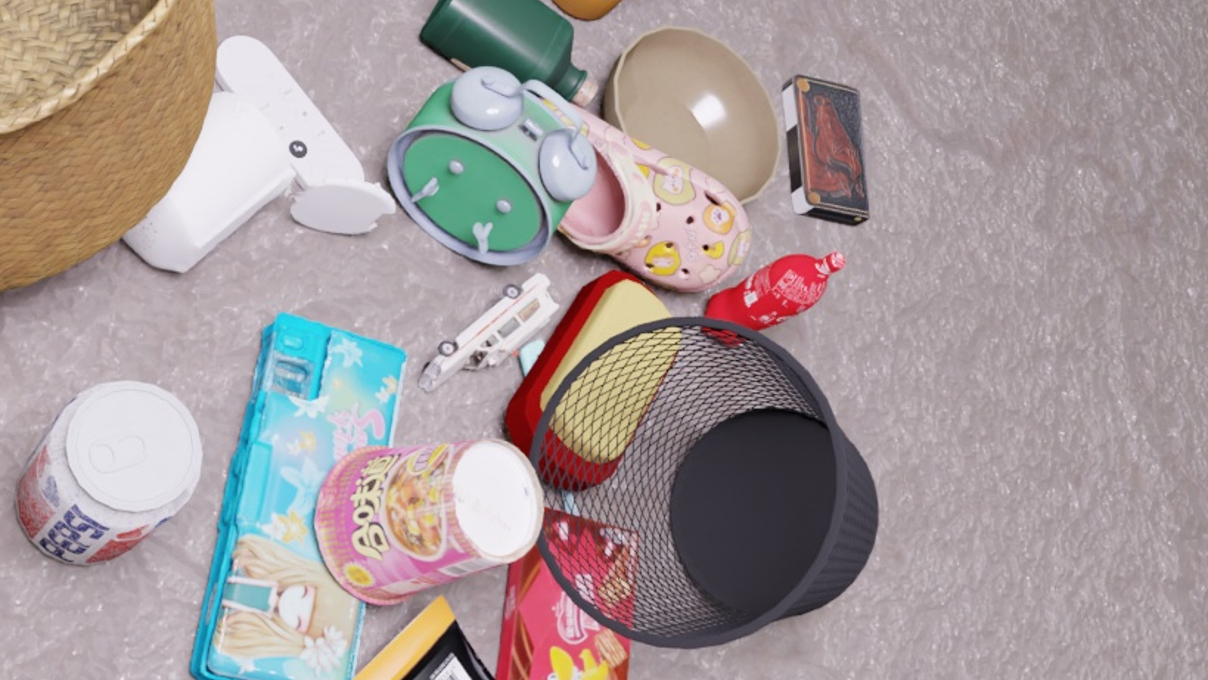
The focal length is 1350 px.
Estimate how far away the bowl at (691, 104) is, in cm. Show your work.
Endpoints: (617, 58), (779, 155)
Physical size ≈ 14.6 cm
Apparent size = √((779 - 617)² + (155 - 58)²) = 189 px
Distance = focal length × physical size / apparent size = 1350 × 14.6 / 189 = 104.3 cm
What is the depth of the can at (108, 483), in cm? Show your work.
Endpoints: (22, 473), (200, 473)
Physical size ≈ 9.5 cm
Apparent size = 200 - 22 = 178 px
Distance = focal length × physical size / apparent size = 1350 × 9.5 / 178 = 72.1 cm
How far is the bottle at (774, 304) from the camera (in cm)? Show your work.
Endpoints: (705, 332), (845, 262)
Physical size ≈ 11.3 cm
Apparent size = √((845 - 705)² + (332 - 262)²) = 157 px
Distance = focal length × physical size / apparent size = 1350 × 11.3 / 157 = 97.2 cm
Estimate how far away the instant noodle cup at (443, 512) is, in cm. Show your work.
Endpoints: (313, 518), (543, 518)
Physical size ≈ 13.4 cm
Apparent size = 543 - 313 = 230 px
Distance = focal length × physical size / apparent size = 1350 × 13.4 / 230 = 78.7 cm
